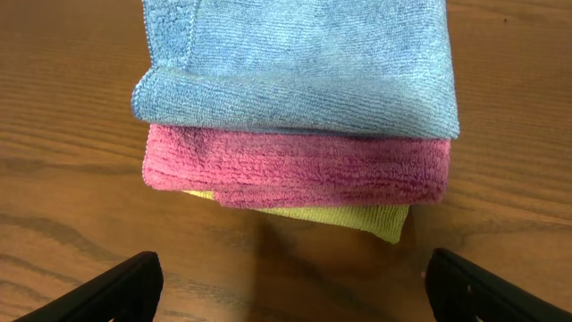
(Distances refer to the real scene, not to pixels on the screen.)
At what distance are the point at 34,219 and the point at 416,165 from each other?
0.809ft

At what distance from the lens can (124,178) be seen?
0.679 ft

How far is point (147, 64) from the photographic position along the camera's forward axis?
0.25 meters

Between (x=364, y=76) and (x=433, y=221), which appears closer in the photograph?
(x=364, y=76)

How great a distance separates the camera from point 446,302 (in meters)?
0.08

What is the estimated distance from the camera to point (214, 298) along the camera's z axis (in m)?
0.17

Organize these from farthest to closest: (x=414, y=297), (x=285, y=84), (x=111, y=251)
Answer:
1. (x=111, y=251)
2. (x=414, y=297)
3. (x=285, y=84)

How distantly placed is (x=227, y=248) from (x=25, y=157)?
17.8 cm

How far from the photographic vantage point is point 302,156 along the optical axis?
0.14m

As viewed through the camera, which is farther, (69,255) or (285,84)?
(69,255)

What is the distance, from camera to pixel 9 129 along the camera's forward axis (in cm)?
23.3

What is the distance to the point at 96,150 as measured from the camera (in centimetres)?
21.9

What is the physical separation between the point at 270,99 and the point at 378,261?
0.12 metres

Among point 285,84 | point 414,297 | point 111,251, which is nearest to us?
point 285,84

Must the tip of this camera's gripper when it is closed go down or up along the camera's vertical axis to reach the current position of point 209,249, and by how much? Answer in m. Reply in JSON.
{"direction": "down", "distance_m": 0.021}

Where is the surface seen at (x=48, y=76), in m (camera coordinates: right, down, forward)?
(-0.215, -0.076, 0.257)

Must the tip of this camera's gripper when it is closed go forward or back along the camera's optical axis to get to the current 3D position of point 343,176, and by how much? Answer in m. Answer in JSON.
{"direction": "forward", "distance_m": 0.047}

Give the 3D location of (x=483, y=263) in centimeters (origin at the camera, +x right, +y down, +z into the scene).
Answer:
(11.3, 5.9, 16.6)

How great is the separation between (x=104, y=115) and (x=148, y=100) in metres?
0.14

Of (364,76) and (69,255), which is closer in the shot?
(364,76)

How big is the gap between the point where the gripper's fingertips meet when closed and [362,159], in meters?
0.07

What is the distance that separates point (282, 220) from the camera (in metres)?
0.19

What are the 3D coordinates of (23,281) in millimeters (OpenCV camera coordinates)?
(-166, 75, 180)

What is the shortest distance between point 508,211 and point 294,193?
13.7cm

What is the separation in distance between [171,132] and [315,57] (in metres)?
0.08

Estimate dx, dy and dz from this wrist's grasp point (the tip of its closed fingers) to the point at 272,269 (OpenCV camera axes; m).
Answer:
(-0.009, 0.031, 0.078)

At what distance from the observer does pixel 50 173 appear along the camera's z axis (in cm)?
21.3
